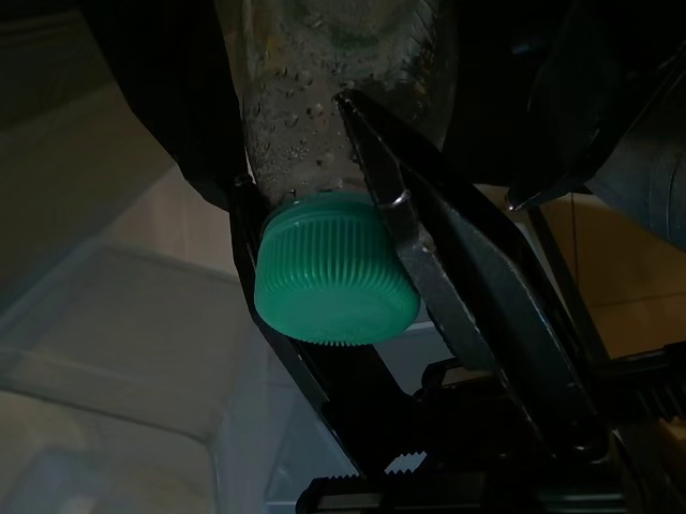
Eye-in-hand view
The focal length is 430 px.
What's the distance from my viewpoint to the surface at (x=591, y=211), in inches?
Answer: about 34.3 inches
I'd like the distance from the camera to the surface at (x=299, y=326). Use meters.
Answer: about 0.080 meters
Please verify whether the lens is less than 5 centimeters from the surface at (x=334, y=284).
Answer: no
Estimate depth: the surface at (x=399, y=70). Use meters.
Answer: about 0.088 meters
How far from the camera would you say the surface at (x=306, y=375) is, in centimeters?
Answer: about 10.7 centimeters
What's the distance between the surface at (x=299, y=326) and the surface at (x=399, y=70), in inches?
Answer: about 2.2 inches
